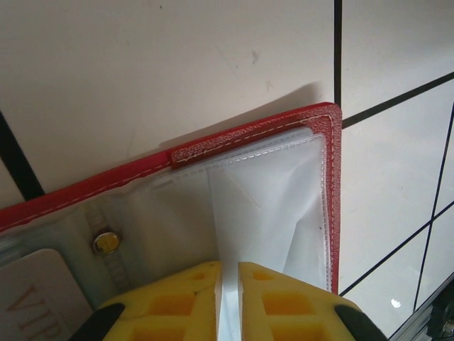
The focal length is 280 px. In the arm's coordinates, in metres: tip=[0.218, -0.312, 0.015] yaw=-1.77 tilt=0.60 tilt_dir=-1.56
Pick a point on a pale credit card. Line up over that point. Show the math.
Pale credit card: pixel (35, 305)
Spot straight below the gripper: (226, 271)
Error right in the image ~ -0.052 m
Error up in the image ~ 0.012 m (as if seen from straight overhead; perspective puts the point's pixel below the landing spot)
Image right, in the arm's axes = (cos(yaw), sin(yaw)) = (cos(-1.77), sin(-1.77)) = (-0.198, -0.980)
Image up, in the arm's axes = (-sin(yaw), cos(yaw)) = (0.980, -0.198)
Move = error right * image right + error up * image up = -0.052 * (-0.198, -0.980) + 0.012 * (0.980, -0.198) = (0.022, 0.049) m
Goal = tip + move = (0.218, -0.312) + (0.022, 0.049) = (0.240, -0.263) m
Distance to move = sqrt(0.022**2 + 0.049**2) = 0.054 m
Already lined up (within 0.02 m)? 0.054 >= 0.02, so no
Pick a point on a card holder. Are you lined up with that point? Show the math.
Card holder: pixel (269, 185)
Spot straight below the gripper: (226, 271)
Error right in the image ~ 0.017 m
Error up in the image ~ 0.028 m
Image right, in the arm's axes = (cos(yaw), sin(yaw)) = (cos(-1.77), sin(-1.77)) = (-0.198, -0.980)
Image up, in the arm's axes = (-sin(yaw), cos(yaw)) = (0.980, -0.198)
Move = error right * image right + error up * image up = 0.017 * (-0.198, -0.980) + 0.028 * (0.980, -0.198) = (0.024, -0.022) m
Goal = tip + move = (0.218, -0.312) + (0.024, -0.022) = (0.242, -0.334) m
Distance to move = sqrt(0.024**2 + (-0.022)**2) = 0.033 m
Lined up (within 0.02 m)? 0.033 >= 0.02, so no
